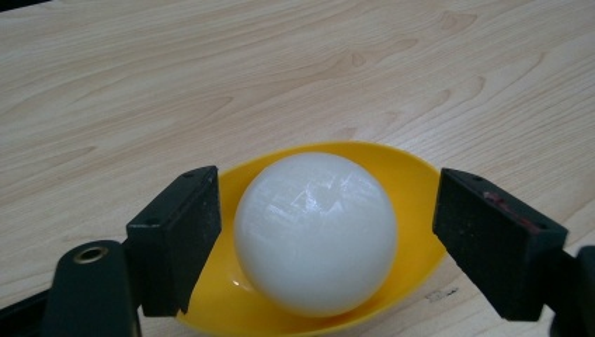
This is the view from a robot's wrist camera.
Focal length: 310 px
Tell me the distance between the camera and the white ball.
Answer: Approximately 111 mm
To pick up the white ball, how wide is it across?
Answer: Approximately 62 mm
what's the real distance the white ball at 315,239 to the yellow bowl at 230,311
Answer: Approximately 48 mm
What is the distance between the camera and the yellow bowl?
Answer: Approximately 124 mm
